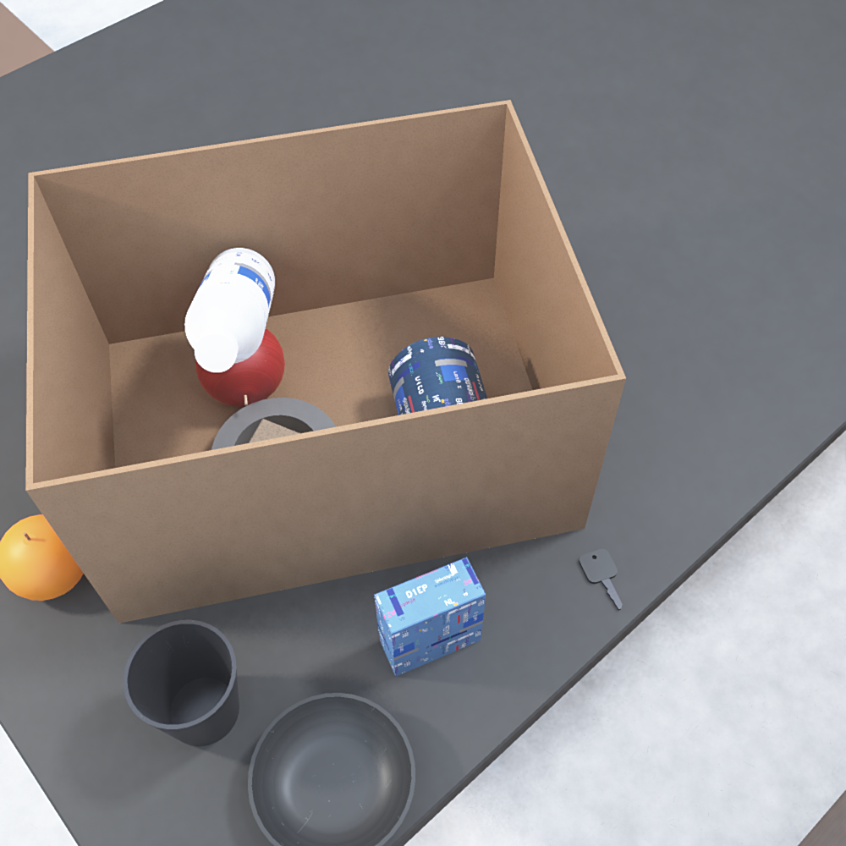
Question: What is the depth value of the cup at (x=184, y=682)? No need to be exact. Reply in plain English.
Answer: It's about 30 inches away.

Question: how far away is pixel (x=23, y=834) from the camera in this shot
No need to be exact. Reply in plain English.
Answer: 57 inches.

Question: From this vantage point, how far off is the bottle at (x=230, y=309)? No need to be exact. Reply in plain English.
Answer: 29 inches or so.

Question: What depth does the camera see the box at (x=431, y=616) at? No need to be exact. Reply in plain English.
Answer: Depth: 28 inches.

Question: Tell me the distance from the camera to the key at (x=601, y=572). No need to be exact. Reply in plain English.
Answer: Depth: 32 inches.

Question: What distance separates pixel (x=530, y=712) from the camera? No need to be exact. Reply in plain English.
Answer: About 30 inches from the camera.

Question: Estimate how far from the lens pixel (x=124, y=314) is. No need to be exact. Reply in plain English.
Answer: 37 inches or so.

